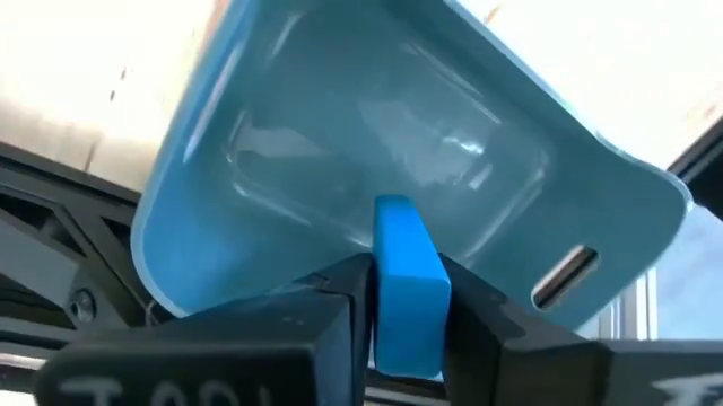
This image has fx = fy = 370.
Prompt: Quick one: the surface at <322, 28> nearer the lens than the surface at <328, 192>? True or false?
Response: true

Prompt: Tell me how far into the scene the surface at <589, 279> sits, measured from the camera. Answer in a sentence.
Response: It's about 14.1 cm away.

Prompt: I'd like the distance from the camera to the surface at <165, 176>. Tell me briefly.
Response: Roughly 7.7 cm.

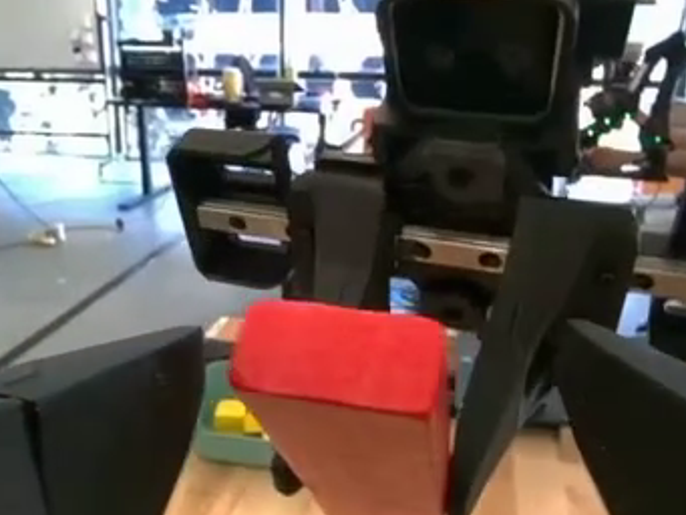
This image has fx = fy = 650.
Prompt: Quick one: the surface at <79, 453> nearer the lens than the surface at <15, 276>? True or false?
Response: true

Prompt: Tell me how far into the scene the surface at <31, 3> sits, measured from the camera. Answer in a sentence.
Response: It's about 458.7 cm away.

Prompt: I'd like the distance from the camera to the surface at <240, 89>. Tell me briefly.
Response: Roughly 469.9 cm.

